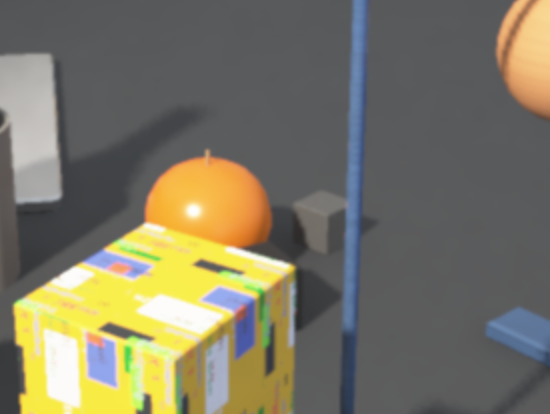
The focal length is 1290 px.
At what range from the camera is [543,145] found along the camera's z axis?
108.1 centimetres

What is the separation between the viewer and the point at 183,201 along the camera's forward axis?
0.816 meters

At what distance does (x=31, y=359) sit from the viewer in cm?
42.9

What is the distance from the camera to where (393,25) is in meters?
1.393

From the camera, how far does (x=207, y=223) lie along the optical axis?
0.812m

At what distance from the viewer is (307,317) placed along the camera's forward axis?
0.814m

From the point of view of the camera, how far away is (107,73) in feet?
4.064

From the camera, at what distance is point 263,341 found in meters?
0.443

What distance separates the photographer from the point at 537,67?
0.594 metres
